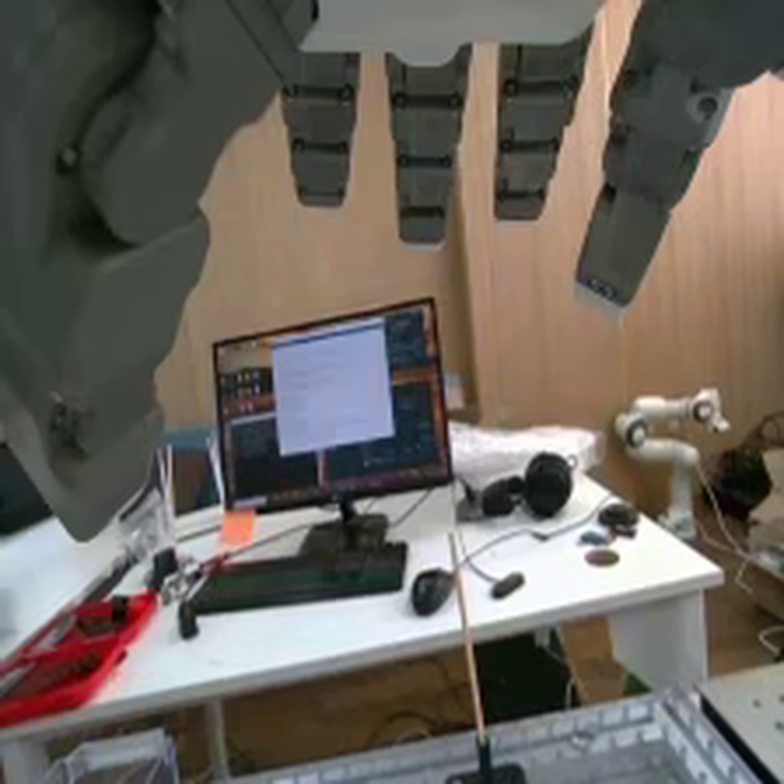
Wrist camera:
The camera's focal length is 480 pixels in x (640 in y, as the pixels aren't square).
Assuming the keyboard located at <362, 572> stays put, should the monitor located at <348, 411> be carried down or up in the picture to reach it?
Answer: Down
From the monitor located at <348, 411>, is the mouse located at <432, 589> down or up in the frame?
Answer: Down
